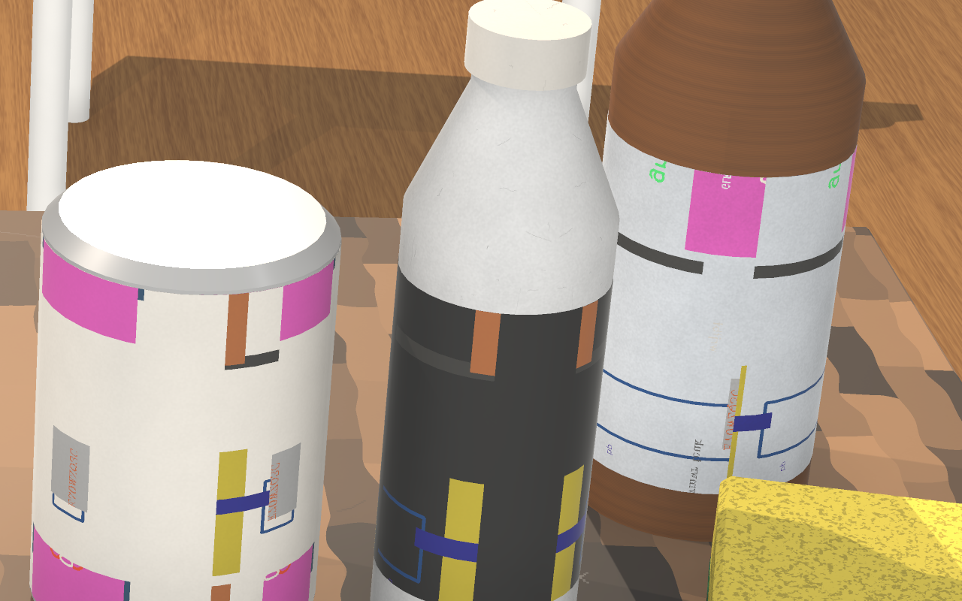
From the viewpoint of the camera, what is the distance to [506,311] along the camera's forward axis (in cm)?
81.5

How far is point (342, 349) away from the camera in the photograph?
101.5 cm

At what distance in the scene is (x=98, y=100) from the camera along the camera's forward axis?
288.8cm

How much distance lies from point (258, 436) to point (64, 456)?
0.162ft

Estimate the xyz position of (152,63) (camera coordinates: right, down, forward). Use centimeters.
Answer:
(-29.2, -21.1, 297.7)

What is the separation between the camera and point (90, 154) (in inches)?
109.41

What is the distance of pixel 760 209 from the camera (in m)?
0.88

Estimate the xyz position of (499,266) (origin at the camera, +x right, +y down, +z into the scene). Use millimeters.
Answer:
(4, -8, 810)

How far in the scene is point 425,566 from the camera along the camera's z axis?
849 mm

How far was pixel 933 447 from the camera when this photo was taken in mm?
990

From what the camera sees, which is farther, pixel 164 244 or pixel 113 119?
pixel 113 119

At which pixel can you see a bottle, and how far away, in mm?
[499,327], 816 mm

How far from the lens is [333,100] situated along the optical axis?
2.94 m

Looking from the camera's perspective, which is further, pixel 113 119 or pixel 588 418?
pixel 113 119

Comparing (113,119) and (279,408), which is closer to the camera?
(279,408)

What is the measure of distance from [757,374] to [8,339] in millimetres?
237

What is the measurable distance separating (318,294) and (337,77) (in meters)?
2.18

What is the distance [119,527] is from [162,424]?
32mm
